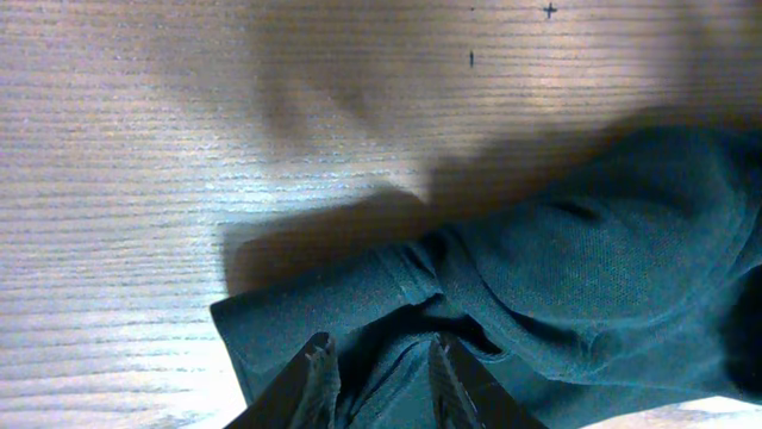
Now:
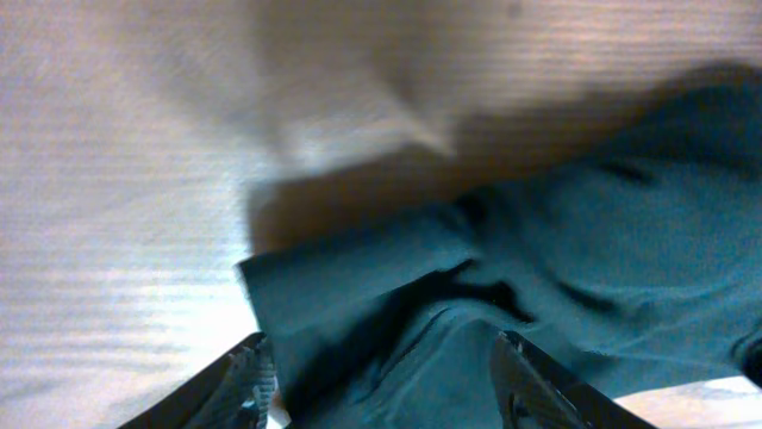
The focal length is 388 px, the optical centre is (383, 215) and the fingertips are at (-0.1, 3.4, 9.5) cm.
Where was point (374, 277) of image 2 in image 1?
[345, 314]
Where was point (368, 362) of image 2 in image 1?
[342, 398]
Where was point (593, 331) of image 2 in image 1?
[554, 360]
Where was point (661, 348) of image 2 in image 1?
[626, 374]
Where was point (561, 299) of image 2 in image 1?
[519, 331]
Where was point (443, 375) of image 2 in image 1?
[414, 409]
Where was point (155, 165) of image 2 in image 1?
[133, 210]
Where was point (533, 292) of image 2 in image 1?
[495, 325]
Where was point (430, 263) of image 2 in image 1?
[400, 299]
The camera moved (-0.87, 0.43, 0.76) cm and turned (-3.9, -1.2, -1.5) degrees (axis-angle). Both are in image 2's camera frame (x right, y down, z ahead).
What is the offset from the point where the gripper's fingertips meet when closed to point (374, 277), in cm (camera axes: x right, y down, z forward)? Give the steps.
Match in image 1: (345, 314)
Lens distortion: small
Without the rotation = (345, 314) rotated by (3.9, 1.2, 1.5) degrees = (351, 285)
Parallax in x = 351 − 374 = -23 px
Pixels from centre = 351 − 383 = -32 px
Depth = (focal length × move right − pixels from centre × move ahead) / parallax = (388 × (-0.87) − (-32) × 0.76) / (-23) = (-337.56 − (-24.32)) / (-23) = -313.24 / (-23) = 13.6 cm
Right of the camera = (x − centre x) × depth / focal length = (374 − 383) × 13.6 / 388 = -0.3 cm
Down from the camera = (y − centre y) × depth / focal length = (277 − 215) × 13.6 / 388 = 2.2 cm
Offset = (right, down, depth) − fingertips = (-0.3, 2.2, 13.6) − (-0.1, 3.4, 9.5) = (-0.2, -1.2, 4.1) cm
Would closing now pinch that exact spot? no
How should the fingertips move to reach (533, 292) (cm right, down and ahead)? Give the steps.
Match in image 1: (495, 325)
Lens distortion: small
Without the rotation = (495, 325) rotated by (3.9, 1.2, 1.5) degrees = (499, 300)
Parallax in x = 499 − 533 = -34 px
Pixels from centre = 499 − 383 = 116 px
Depth = (focal length × move right − pixels from centre × move ahead) / parallax = (388 × (-0.87) − 116 × 0.76) / (-34) = (-337.56 − 88.16) / (-34) = -425.72 / (-34) = 12.5 cm
Right of the camera = (x − centre x) × depth / focal length = (533 − 383) × 12.5 / 388 = 4.8 cm
Down from the camera = (y − centre y) × depth / focal length = (292 − 215) × 12.5 / 388 = 2.5 cm
Offset = (right, down, depth) − fingertips = (4.8, 2.5, 12.5) − (-0.1, 3.4, 9.5) = (4.9, -0.9, 3.0) cm
Would closing now pinch that exact spot? no
